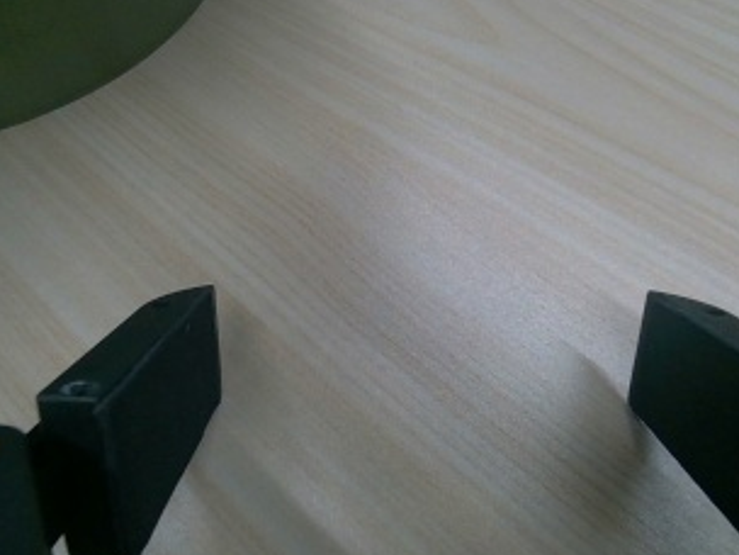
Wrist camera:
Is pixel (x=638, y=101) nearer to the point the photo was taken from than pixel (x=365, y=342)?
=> No
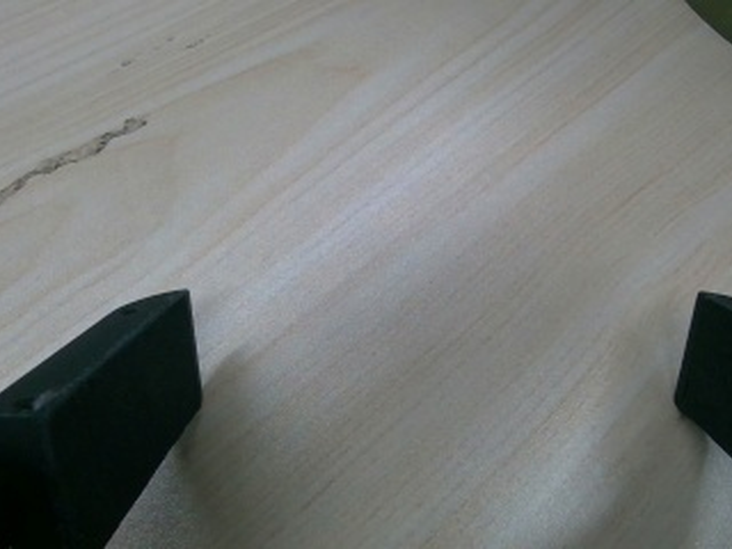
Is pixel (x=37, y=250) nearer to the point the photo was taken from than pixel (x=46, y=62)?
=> Yes
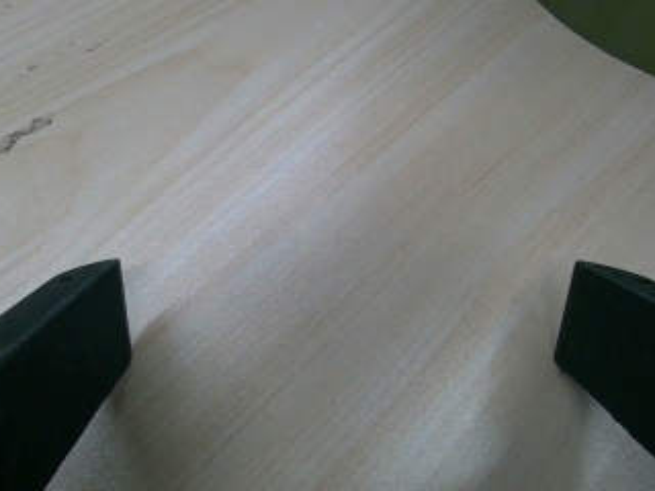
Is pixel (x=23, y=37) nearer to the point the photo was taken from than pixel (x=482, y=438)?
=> No
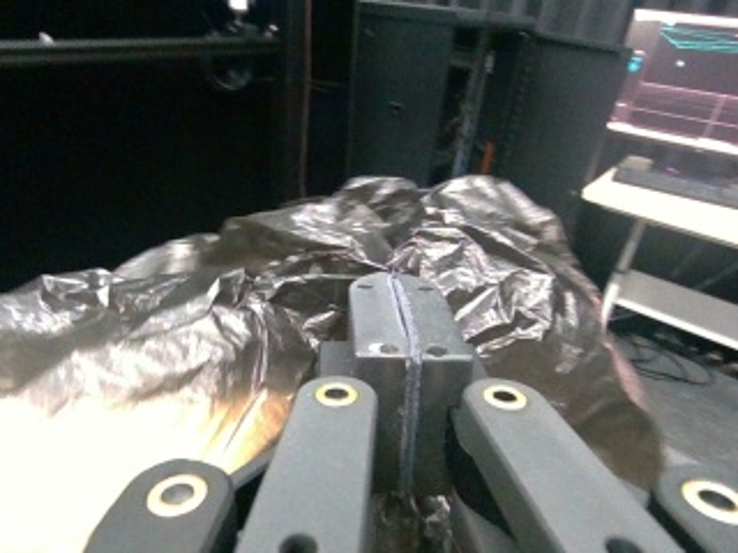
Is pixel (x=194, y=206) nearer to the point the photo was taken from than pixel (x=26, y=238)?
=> No
